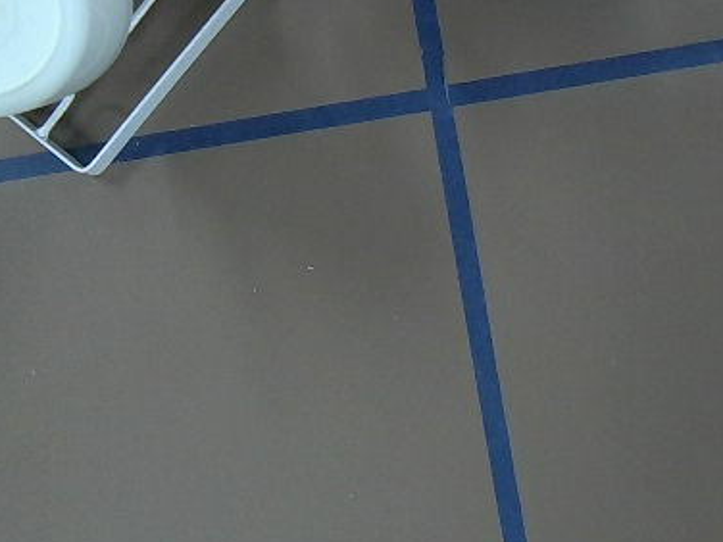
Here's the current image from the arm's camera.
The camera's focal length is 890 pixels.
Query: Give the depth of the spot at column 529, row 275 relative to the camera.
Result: About 37.8 centimeters from the camera.
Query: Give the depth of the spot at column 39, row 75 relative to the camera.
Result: About 23.9 centimeters from the camera.
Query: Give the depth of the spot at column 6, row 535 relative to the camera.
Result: About 39.3 centimeters from the camera.
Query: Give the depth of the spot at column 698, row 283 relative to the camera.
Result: About 37.4 centimeters from the camera.
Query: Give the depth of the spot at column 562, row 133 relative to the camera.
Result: About 37.7 centimeters from the camera.
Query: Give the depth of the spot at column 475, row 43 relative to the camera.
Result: About 37.8 centimeters from the camera.
